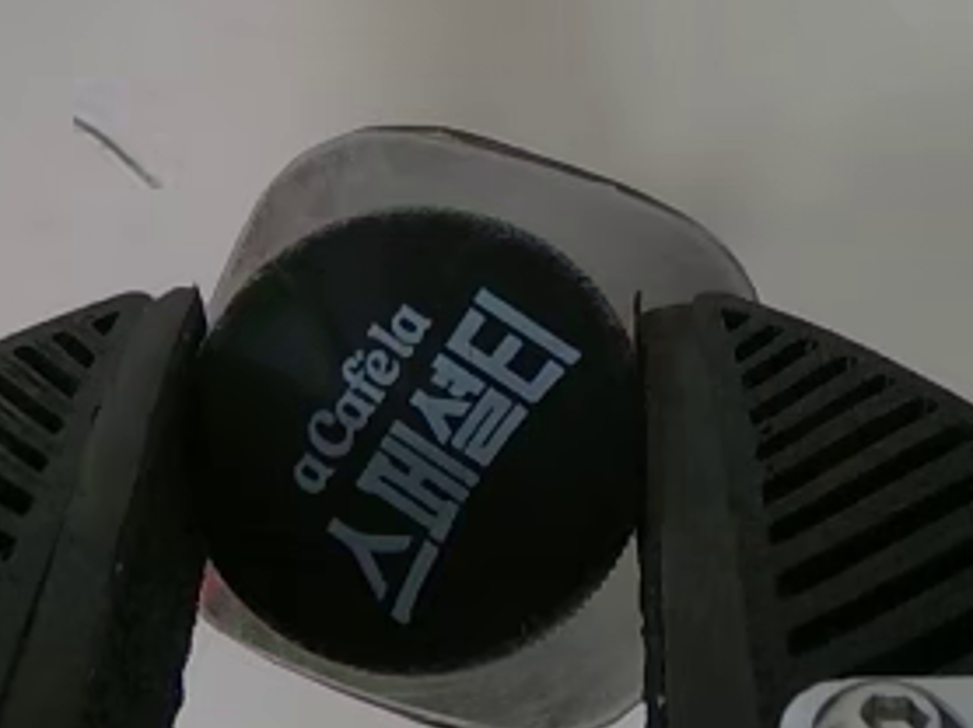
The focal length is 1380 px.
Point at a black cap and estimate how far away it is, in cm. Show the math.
Location: (418, 386)
Endpoints: (416, 211), (416, 670)
Apparent span = 670 - 211 = 459 px
Actual span ≈ 3.7 cm
Depth = focal length · actual span / apparent span = 1380 · 3.7 / 459 = 11.1 cm
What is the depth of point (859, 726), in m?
0.064
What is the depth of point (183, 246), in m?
0.285
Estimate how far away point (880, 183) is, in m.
0.286
